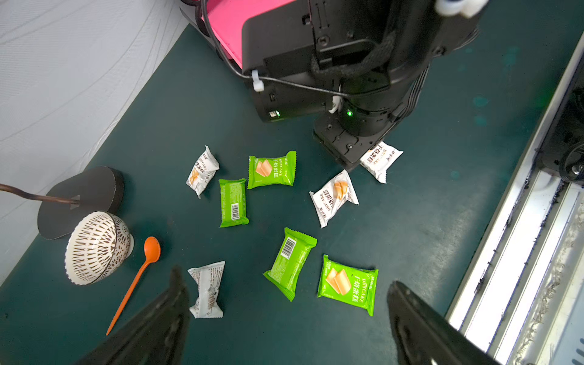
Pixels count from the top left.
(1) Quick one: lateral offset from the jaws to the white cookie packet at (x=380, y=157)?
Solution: right by 13.4 centimeters
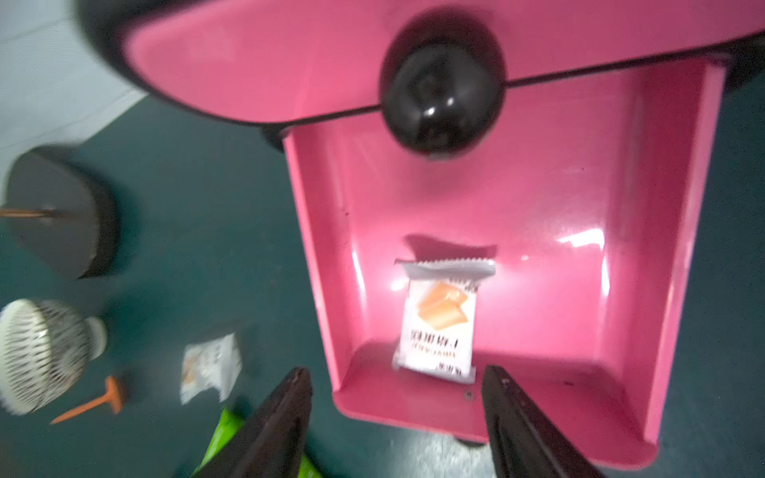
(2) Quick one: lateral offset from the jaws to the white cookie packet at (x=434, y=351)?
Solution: right by 2.7 centimeters
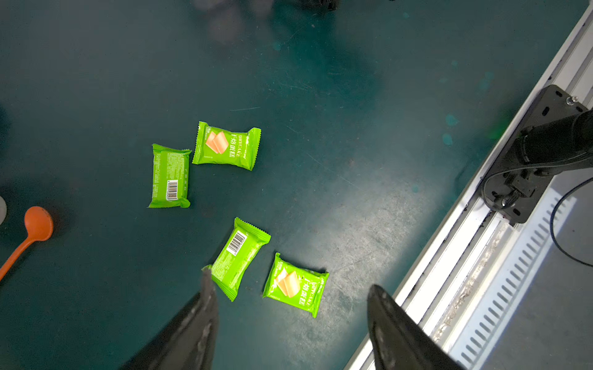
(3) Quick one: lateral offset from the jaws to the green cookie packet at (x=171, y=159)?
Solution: left by 16.0 centimeters
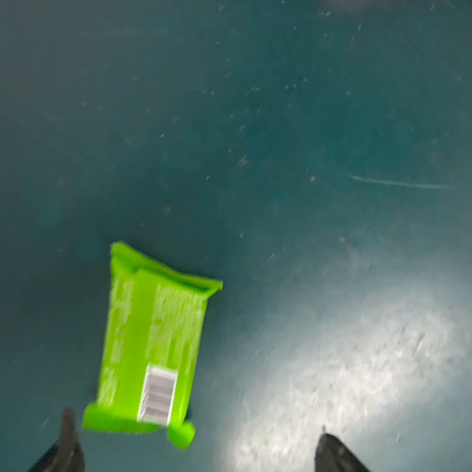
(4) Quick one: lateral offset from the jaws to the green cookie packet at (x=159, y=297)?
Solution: left by 1.8 centimeters
